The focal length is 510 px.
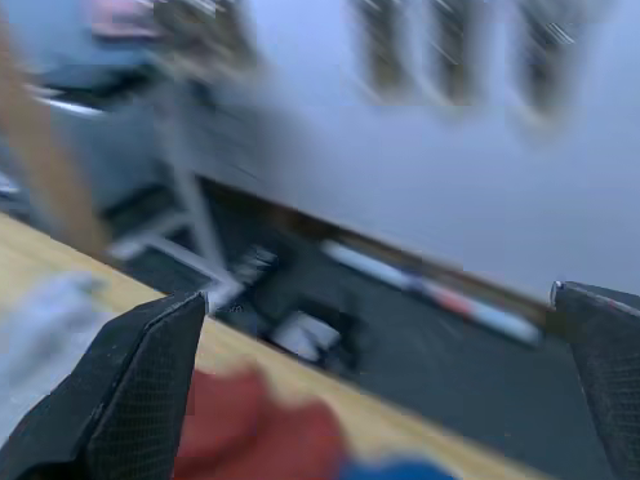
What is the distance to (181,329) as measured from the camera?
0.092 metres

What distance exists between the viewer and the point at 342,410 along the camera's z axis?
30.3 centimetres

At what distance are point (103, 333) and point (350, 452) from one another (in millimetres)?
231

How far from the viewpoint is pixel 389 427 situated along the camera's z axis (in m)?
0.289

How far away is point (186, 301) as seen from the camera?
0.319ft

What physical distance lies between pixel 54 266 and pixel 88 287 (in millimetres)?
68

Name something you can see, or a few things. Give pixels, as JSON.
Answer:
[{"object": "red socks", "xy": [250, 445]}]

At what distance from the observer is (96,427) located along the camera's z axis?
61 mm

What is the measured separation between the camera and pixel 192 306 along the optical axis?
0.099 metres

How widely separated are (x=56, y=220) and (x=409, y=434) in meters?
0.461

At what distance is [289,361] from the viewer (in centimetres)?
34.0

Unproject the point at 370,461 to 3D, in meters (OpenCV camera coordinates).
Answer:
(0.028, 0.122, 0.274)

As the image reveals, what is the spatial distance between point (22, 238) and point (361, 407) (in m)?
0.424

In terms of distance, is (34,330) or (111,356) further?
(34,330)

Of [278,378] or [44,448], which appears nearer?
[44,448]

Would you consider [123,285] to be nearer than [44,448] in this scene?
No

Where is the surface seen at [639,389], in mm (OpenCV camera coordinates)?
(49, 23, 74)

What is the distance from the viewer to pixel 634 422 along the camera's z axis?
7.5 centimetres
